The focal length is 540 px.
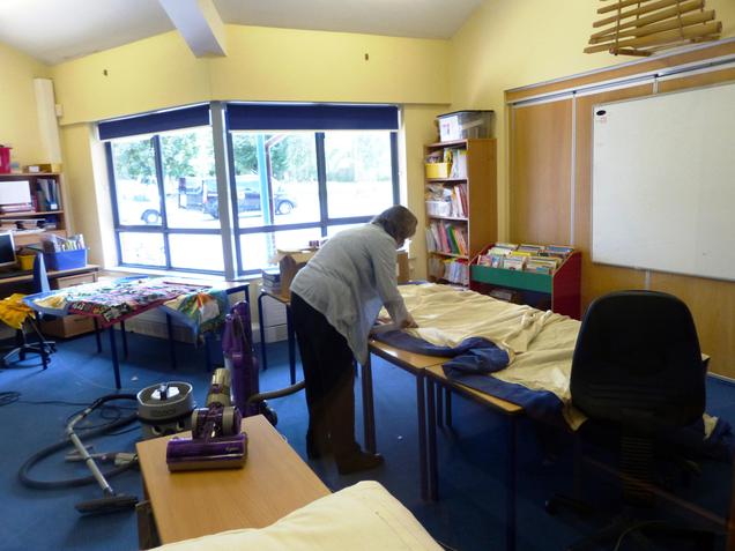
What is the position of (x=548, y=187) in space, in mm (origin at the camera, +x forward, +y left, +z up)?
(4676, -1575, 765)

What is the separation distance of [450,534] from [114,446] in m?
2.08

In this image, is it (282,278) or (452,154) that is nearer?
(282,278)

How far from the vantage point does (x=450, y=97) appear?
18.3ft

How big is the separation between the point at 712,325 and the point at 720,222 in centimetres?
71

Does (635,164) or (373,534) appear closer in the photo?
(373,534)

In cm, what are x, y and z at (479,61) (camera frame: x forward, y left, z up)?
(511, -106, 203)

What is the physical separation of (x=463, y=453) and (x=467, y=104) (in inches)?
143

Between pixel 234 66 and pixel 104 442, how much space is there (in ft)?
10.5

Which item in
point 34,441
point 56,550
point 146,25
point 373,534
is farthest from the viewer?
point 146,25

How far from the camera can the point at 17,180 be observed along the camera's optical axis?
5.40 meters

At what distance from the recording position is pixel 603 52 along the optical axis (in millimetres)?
3979

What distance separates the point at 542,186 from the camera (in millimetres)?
4730

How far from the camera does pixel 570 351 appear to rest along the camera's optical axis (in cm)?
229

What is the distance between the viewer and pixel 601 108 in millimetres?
4086

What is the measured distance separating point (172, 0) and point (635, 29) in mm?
3147

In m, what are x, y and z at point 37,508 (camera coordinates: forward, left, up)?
(2.61, 1.60, -1.13)

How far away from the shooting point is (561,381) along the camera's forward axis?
2078mm

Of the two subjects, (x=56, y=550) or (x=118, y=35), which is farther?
(x=118, y=35)

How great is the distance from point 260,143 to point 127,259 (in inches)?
85.7

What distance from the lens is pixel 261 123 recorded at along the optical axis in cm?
491

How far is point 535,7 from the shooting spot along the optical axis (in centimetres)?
444

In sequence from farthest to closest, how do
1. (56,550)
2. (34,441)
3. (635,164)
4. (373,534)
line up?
(635,164) > (34,441) > (56,550) > (373,534)
